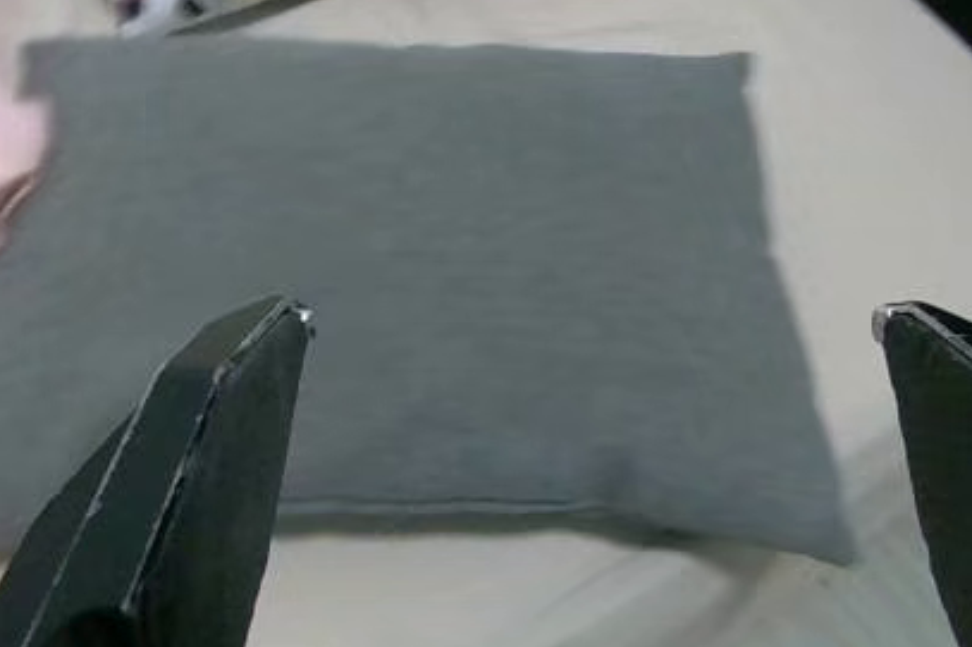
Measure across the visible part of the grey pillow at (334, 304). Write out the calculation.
True size ≈ 22.5 cm
Edge pixels: (331, 47), (338, 515)
Size in the image = √((338 − 331)² + (515 − 47)²) = 468 px
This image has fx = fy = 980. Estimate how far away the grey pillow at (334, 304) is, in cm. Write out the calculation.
Distance from the camera = focal length × true size / size in the image = 980 × 22.5 / 468 = 47.1 cm
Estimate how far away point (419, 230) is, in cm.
42.1
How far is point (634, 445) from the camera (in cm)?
40.9
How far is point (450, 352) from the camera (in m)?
0.401
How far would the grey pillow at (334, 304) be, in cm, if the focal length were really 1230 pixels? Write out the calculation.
Distance from the camera = focal length × true size / size in the image = 1230 × 22.5 / 468 = 59.1 cm
